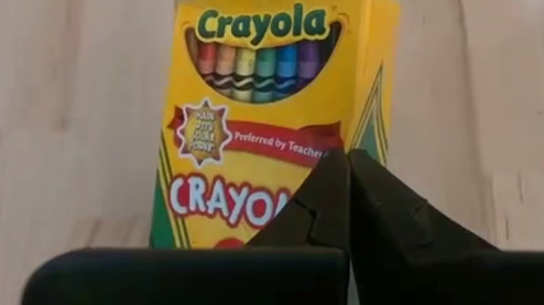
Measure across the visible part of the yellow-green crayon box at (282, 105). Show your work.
Real size ≈ 7.3 cm
Edges: (168, 96), (388, 115)
Size in the image = √((388 − 168)² + (115 − 96)²) = 221 px
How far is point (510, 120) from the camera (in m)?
0.212
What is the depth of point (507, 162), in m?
0.206
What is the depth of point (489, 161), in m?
0.204
